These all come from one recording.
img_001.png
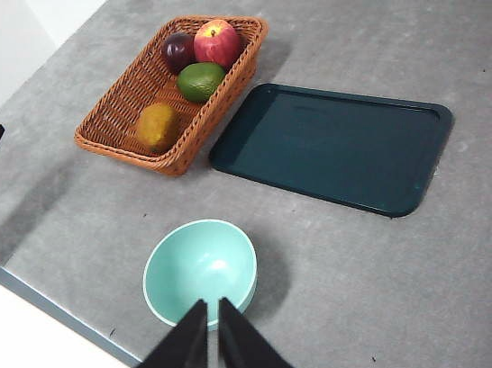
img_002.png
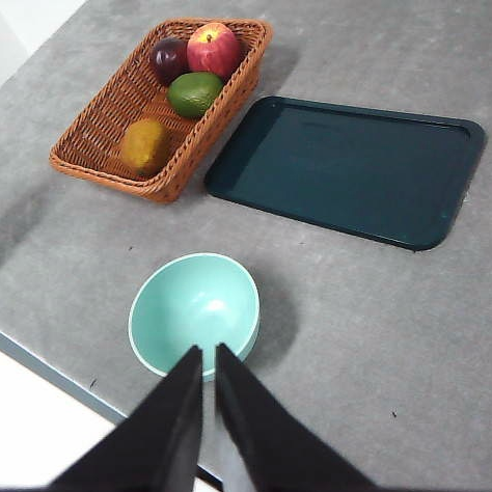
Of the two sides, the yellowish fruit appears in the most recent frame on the left.
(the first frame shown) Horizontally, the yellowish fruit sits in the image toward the left.
